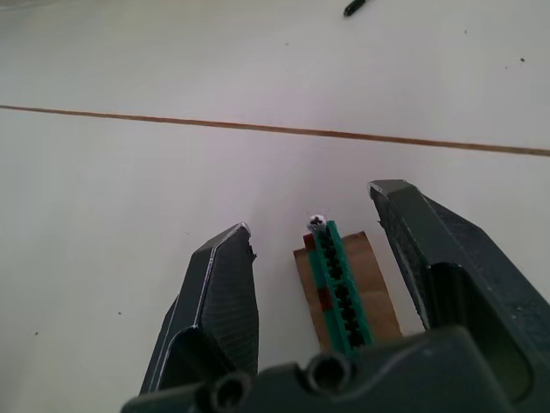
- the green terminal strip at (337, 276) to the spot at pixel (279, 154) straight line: 0.073 m
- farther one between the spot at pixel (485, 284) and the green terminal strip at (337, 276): the green terminal strip at (337, 276)
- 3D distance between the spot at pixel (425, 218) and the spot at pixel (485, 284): 0.018 m
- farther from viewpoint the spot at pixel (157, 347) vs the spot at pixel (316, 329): the spot at pixel (316, 329)
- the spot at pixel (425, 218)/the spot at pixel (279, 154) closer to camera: the spot at pixel (425, 218)
